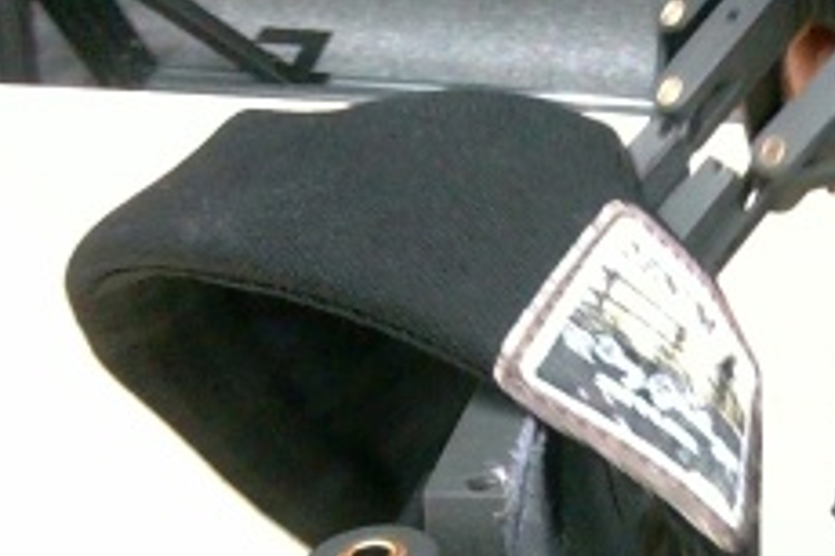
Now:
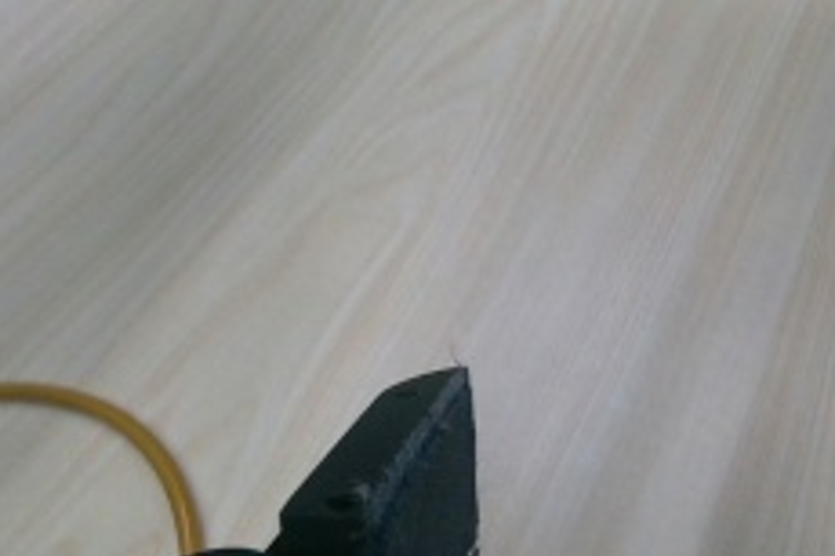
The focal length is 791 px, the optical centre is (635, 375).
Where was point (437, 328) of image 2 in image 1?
out of view
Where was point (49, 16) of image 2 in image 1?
out of view
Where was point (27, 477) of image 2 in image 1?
out of view
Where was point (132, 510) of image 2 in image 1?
out of view
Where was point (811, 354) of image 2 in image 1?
out of view
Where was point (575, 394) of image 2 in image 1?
out of view
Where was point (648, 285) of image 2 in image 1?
out of view
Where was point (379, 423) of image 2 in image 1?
on the gripper
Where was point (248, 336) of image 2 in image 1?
out of view
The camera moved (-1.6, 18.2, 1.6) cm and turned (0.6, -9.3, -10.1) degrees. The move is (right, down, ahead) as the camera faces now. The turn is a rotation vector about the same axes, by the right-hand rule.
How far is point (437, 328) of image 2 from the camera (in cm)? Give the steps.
Same point in image 1: out of view, so can't triangulate
Depth by eye: about 22.8 cm
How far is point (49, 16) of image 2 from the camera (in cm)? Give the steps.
Same point in image 1: out of view, so can't triangulate
Depth by eye: about 32.8 cm
